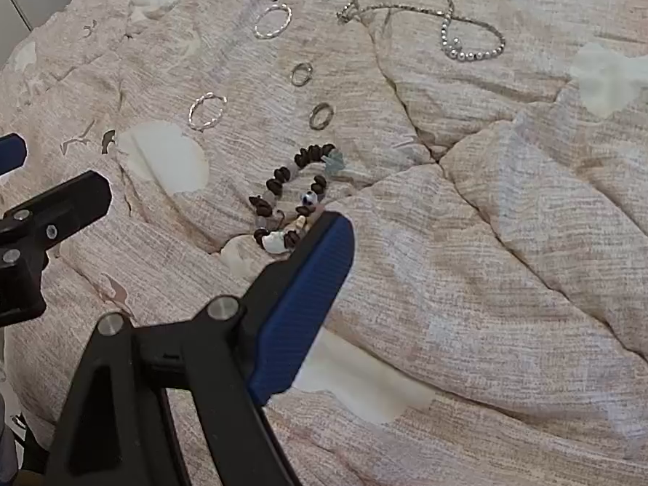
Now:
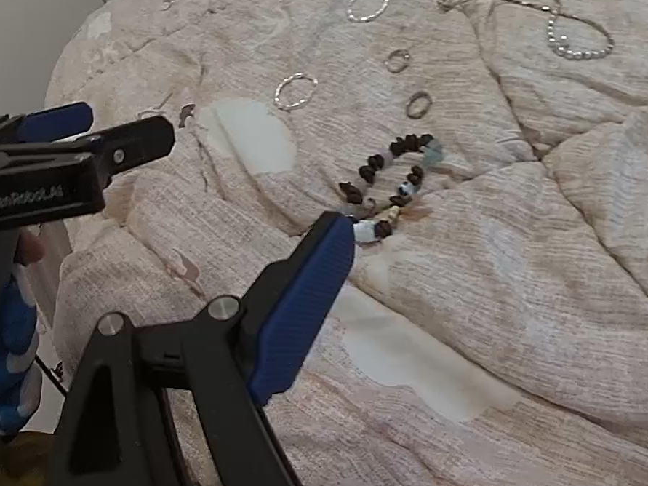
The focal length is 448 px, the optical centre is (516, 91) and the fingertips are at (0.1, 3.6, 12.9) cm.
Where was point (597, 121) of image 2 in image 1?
[489, 120]
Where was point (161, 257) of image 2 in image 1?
[92, 282]
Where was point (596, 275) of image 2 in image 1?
[493, 270]
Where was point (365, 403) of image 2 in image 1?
[287, 410]
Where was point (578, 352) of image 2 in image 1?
[483, 347]
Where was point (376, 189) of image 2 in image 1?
[283, 201]
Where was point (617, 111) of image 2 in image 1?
[509, 109]
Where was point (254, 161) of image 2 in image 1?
[171, 181]
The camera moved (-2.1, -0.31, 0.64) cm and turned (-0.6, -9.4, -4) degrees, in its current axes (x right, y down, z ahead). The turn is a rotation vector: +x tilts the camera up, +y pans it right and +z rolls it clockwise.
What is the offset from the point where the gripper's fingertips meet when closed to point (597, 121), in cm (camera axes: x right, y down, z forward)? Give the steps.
In image 1: (489, 120)
Lens distortion: small
With the camera's turn undone = (489, 120) rotated by (0.6, 9.4, 4) degrees = (561, 116)
Disparity in x = 561 - 597 = -36 px
Pixels from centre = 561 - 516 = 45 px
Depth = (focal length * move right - pixels from centre * move ahead) / disparity = (448 * (-2.1) - 45 * 0.64) / (-36) = (-940.8 - 28.8) / (-36) = -969.6 / (-36) = 26.9 cm
Right of the camera = (x - centre x) * depth / focal length = (597 - 516) * 26.9 / 448 = 4.9 cm
Down from the camera = (y - centre y) * depth / focal length = (121 - 91) * 26.9 / 448 = 1.8 cm
Offset = (right, down, depth) - fingertips = (4.9, 1.8, 26.9) - (0.1, 3.6, 12.9) = (4.8, -1.8, 14.0) cm
Between the fingers? no
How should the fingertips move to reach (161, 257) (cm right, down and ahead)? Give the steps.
In image 1: (92, 282)
Lens distortion: too large to triangulate
Depth: about 19.1 cm
Right of the camera: about -21.2 cm
Down from the camera: about 9.9 cm
Offset = (right, down, depth) - fingertips = (-21.2, 9.9, 19.1) - (0.1, 3.6, 12.9) = (-21.3, 6.3, 6.2) cm
Between the fingers? no
